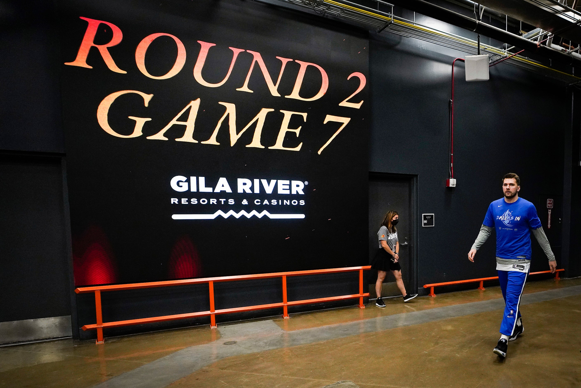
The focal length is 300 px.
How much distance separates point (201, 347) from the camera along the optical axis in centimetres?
351

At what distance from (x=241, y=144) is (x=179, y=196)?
114cm

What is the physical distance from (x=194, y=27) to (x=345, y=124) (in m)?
2.67

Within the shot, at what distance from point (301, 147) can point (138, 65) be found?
2.51 metres

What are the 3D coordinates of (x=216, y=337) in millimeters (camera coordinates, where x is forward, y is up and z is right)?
(3826, -1806, -937)

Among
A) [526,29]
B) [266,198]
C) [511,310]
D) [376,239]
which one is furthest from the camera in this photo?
[526,29]

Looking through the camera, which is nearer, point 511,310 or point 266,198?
point 511,310

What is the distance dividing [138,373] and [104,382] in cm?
28

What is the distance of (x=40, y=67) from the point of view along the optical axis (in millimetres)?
3645

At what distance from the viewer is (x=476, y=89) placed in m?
6.41

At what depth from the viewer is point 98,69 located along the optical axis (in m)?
3.80

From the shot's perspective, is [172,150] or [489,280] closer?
[172,150]

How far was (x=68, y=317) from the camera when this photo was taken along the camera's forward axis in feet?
12.9

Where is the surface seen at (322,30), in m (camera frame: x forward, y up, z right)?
(4.91, 2.65, 0.52)

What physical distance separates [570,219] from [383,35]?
6.64 meters

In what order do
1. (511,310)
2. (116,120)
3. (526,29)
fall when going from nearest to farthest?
(511,310), (116,120), (526,29)

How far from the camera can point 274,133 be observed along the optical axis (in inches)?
183

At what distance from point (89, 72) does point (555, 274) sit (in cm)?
1040

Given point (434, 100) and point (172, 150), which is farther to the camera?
point (434, 100)

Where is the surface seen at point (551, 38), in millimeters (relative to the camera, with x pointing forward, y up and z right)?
(5695, 2905, 4886)

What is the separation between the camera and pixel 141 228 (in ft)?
13.1

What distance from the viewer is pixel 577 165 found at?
7.59m

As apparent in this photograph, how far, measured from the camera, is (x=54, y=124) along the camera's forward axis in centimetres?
371
